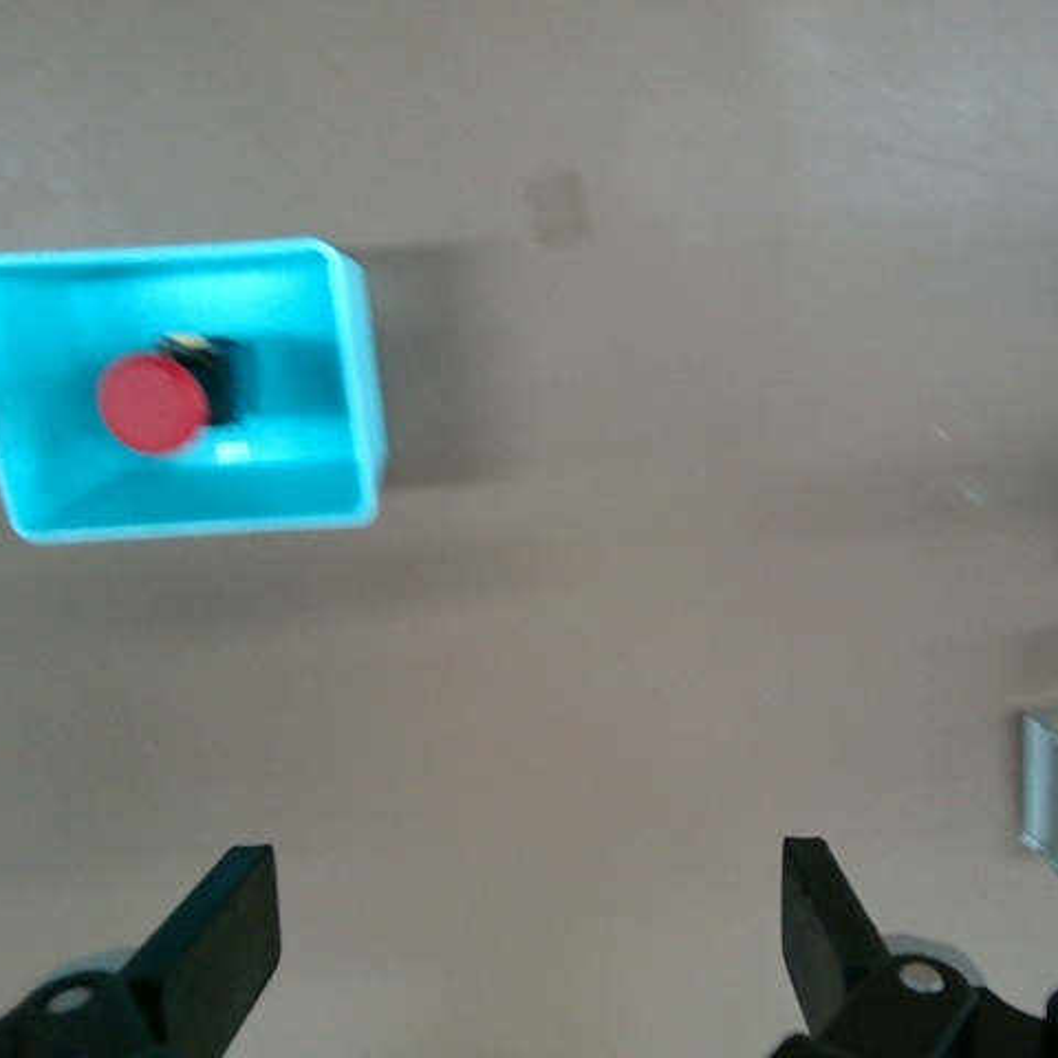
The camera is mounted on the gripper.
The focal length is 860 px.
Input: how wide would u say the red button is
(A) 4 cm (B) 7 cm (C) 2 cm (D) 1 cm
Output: A
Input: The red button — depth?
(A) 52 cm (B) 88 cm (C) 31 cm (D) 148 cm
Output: C
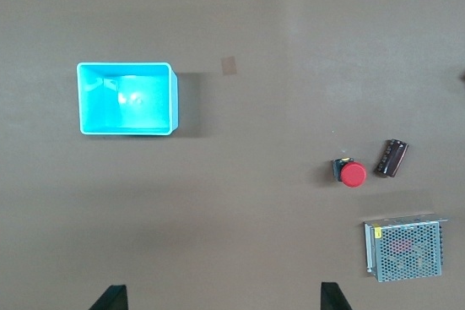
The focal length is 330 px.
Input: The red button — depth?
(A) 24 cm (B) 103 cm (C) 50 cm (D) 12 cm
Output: C
